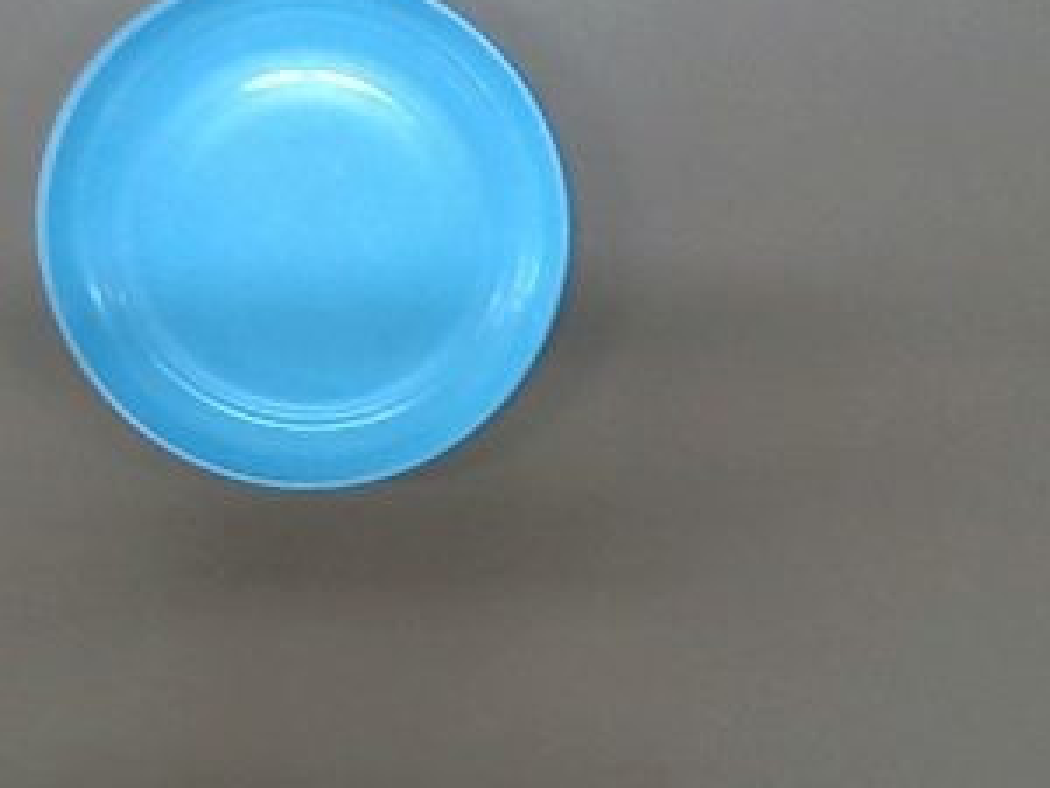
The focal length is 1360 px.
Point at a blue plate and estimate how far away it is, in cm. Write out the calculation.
Position in the image: (302, 215)
Endpoints: (115, 38), (491, 414)
Size in pixels = sqrt((491 - 115)^2 + (414 - 38)^2) = 532 px
Real size ≈ 19.8 cm
Distance = focal length * real size / size in pixels = 1360 * 19.8 / 532 = 50.6 cm
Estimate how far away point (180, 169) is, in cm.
52.0
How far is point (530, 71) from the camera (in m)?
0.517
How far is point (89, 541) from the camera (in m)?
0.556
